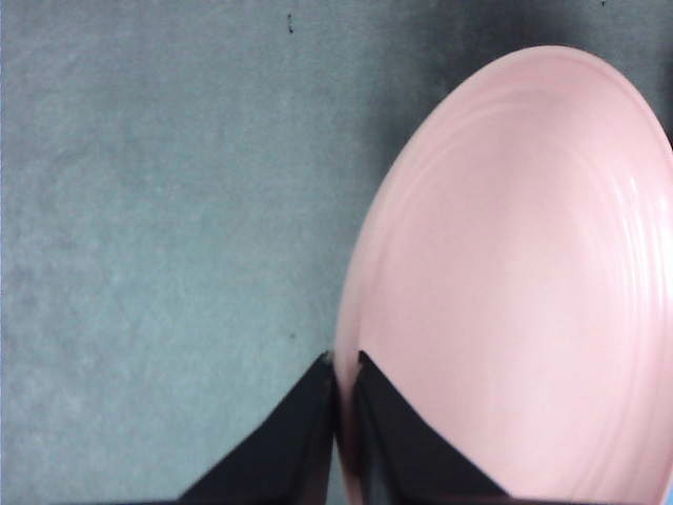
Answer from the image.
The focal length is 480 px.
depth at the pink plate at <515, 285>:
19.8 cm.
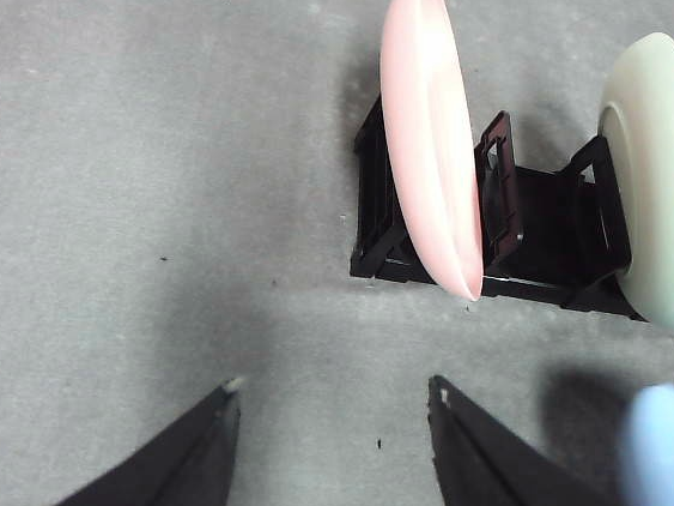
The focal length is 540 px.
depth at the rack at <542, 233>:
43.2 cm.
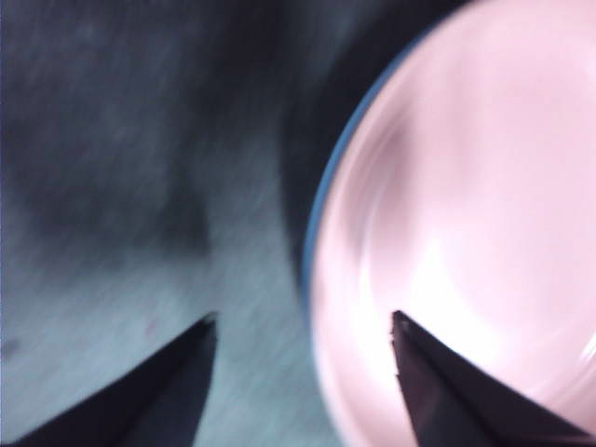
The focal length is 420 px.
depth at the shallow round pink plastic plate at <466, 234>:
17.1 cm.
